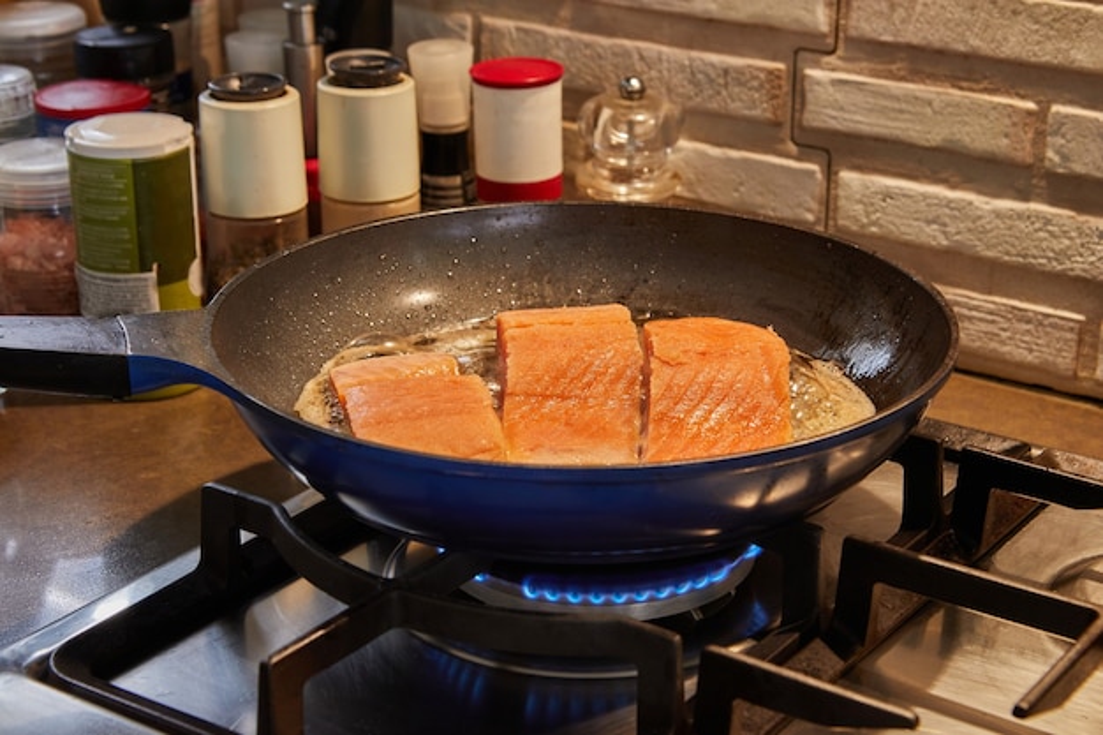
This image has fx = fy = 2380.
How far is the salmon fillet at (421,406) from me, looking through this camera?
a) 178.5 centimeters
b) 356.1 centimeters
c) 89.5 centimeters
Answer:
c)
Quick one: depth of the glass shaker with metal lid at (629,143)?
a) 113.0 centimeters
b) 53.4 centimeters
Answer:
a)
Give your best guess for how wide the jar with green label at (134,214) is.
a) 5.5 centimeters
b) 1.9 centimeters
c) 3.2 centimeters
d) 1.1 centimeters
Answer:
a)
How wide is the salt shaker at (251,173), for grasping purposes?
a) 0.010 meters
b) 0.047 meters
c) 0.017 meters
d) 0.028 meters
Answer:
b)
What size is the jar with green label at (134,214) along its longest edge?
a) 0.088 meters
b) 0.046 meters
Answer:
a)
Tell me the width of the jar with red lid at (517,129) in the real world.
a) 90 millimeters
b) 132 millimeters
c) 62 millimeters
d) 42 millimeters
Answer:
d)
